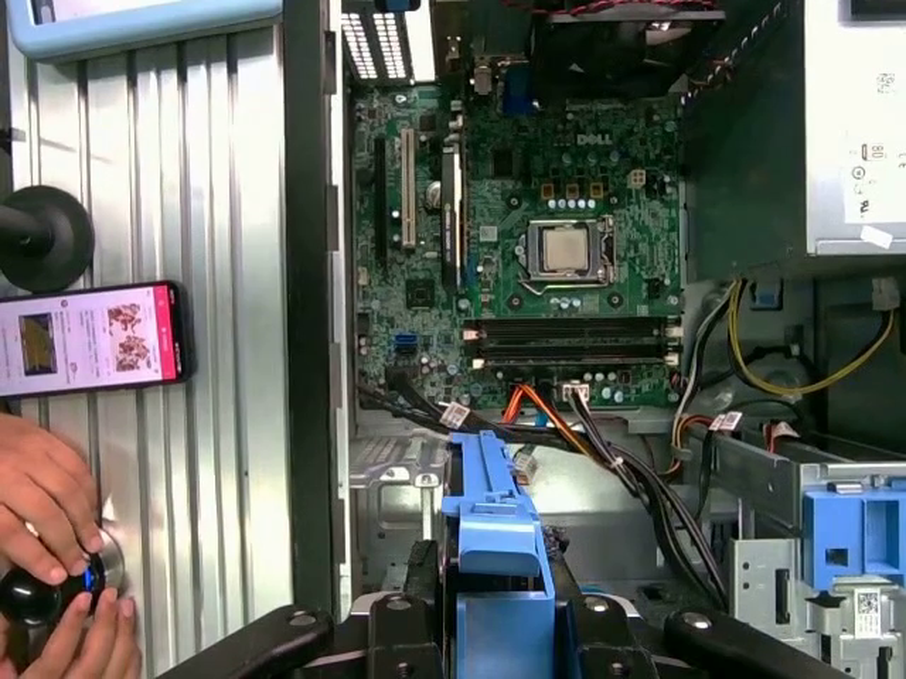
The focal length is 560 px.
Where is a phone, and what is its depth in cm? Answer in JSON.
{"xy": [102, 338], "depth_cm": 42.9}
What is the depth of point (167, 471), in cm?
44.6
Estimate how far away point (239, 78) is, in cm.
43.8
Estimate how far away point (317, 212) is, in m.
0.267
